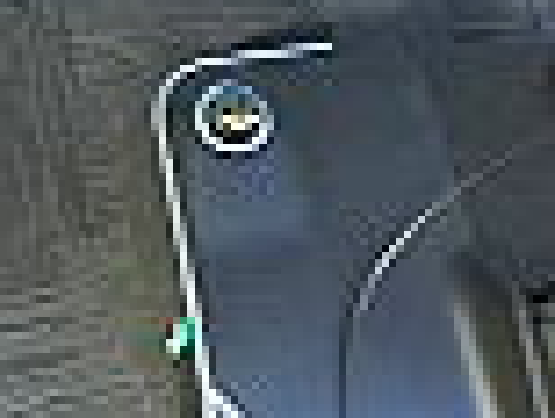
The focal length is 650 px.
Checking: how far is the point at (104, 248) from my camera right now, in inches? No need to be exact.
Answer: 28 in
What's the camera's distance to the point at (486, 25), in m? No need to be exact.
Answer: 0.88 m
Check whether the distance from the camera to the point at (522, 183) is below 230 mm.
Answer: no
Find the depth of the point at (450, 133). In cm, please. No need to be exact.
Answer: 57 cm
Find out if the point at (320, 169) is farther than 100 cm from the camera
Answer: no
